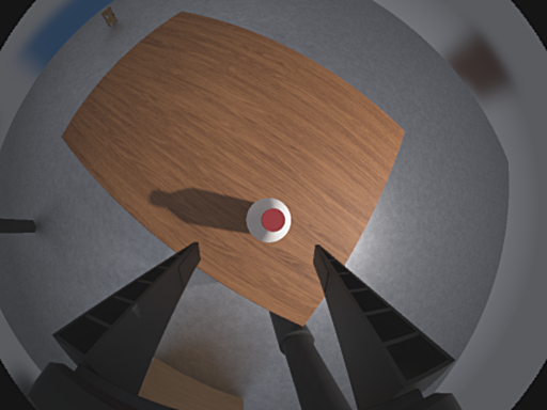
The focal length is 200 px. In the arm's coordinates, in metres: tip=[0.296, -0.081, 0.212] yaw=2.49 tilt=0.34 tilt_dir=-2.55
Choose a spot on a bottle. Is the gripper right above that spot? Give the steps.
Bottle: at (268, 220)
Spot straight below the gripper: (249, 232)
Gap right in the picture ≈ 0.020 m
Gap up in the picture ≈ 0.027 m
Picture right, in the arm's axes = (cos(yaw), sin(yaw)) = (cos(2.49), sin(2.49)) = (-0.795, 0.606)
Picture up, in the arm's axes = (-sin(yaw), cos(yaw)) = (-0.606, -0.795)
Move = gap right * picture right + gap up * picture up = 0.020 * (-0.795, 0.606) + 0.027 * (-0.606, -0.795) = (-0.032, -0.009) m
Target = tip + move = (0.296, -0.081) + (-0.032, -0.009) = (0.264, -0.090) m
Distance to move = sqrt((-0.032)^2 + (-0.009)^2) = 0.033 m
Lined up (within 0.02 m)? 0.033 >= 0.02, so no
